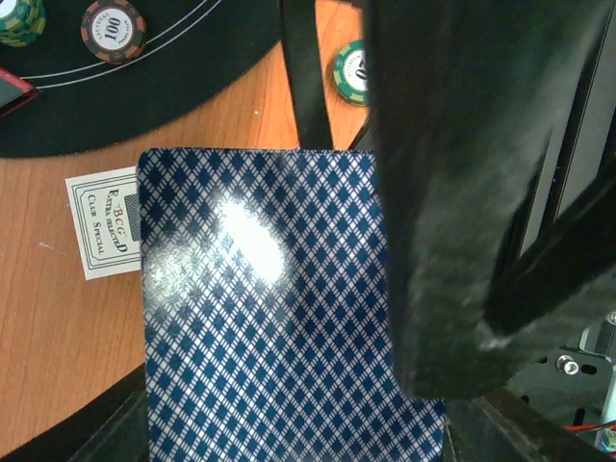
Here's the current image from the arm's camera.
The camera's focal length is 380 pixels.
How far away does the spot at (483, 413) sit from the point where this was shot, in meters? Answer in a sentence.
The distance from the camera to the spot at (483, 413) is 0.065 m.
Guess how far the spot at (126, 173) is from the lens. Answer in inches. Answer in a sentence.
The z-distance from the camera to the spot at (126, 173) is 9.2 in.
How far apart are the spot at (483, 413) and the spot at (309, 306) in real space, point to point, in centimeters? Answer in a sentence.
distance from the spot at (483, 413) to the spot at (309, 306) is roughly 3.6 cm
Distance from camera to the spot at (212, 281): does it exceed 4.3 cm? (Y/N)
Y
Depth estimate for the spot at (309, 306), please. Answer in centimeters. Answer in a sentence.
The z-distance from the camera to the spot at (309, 306) is 7.6 cm.
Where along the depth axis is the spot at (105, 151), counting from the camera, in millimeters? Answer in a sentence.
The distance from the camera to the spot at (105, 151) is 251 mm.
